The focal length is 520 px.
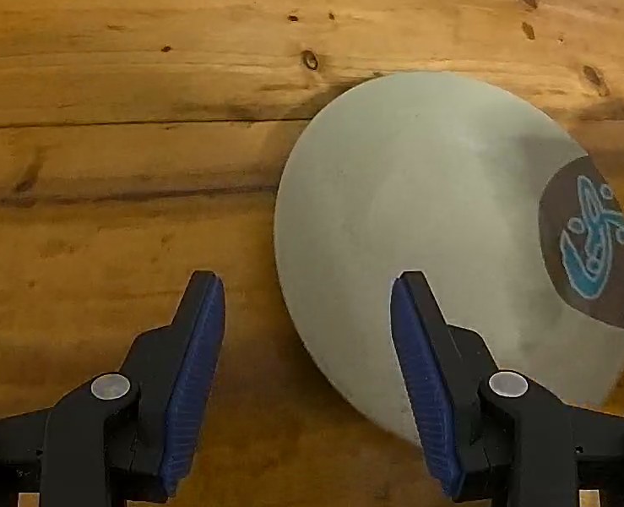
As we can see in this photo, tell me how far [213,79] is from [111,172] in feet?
0.19

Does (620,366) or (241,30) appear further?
(241,30)

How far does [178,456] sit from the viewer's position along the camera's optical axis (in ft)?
0.26

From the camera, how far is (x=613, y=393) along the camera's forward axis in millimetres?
184

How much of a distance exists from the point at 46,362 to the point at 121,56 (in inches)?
4.93

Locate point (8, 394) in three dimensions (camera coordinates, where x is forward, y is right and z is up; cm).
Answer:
(13.9, -9.3, -4.8)

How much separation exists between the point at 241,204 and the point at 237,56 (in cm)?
7.0

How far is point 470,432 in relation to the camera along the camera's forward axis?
76 mm

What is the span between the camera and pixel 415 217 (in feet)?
0.60

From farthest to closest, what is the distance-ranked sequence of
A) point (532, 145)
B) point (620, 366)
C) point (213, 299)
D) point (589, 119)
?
point (589, 119) > point (532, 145) > point (620, 366) > point (213, 299)

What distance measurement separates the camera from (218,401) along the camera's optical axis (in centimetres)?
15.5

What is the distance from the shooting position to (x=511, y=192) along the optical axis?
0.645 ft

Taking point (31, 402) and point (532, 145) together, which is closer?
point (31, 402)

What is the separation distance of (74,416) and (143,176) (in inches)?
4.58

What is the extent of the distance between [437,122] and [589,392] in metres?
0.12

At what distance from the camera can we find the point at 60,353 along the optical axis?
148 mm

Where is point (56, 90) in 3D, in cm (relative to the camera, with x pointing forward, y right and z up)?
(18.0, -10.1, 6.1)

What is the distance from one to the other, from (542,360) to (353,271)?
0.08 metres

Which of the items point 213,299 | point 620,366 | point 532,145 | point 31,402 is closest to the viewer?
point 213,299

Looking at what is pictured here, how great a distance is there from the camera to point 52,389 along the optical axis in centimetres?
14.3

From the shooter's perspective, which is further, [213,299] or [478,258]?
[478,258]

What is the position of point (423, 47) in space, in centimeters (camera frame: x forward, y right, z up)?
(23.2, 5.5, 9.8)

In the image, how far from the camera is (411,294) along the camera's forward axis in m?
0.11
